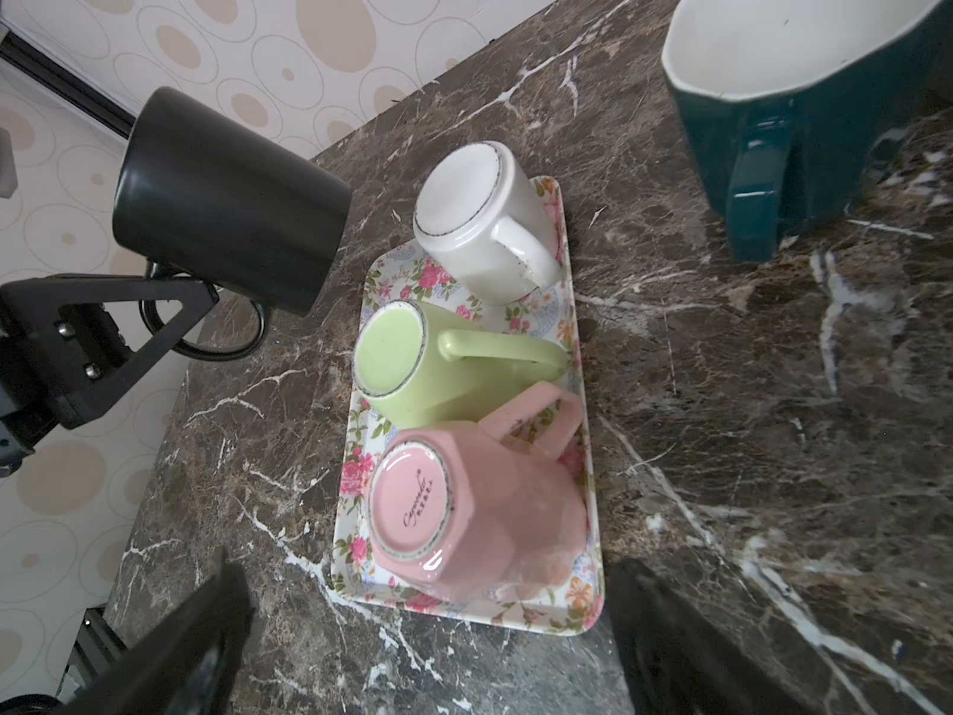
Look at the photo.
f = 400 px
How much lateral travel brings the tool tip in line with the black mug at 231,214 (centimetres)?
left by 9.6 cm

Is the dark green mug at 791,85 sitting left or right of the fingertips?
right

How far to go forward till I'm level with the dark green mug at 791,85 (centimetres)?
9.8 cm

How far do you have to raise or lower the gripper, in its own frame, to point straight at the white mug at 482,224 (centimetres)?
up by 4.4 cm

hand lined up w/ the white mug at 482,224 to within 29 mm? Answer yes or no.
no

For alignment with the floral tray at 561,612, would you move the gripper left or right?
right

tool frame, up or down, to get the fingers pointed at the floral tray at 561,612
down

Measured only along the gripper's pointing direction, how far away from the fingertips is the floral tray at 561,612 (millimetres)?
76 mm

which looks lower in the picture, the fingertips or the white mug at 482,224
the fingertips

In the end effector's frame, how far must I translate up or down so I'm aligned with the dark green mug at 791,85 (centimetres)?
up by 10.4 cm

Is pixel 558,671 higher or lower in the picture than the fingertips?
lower

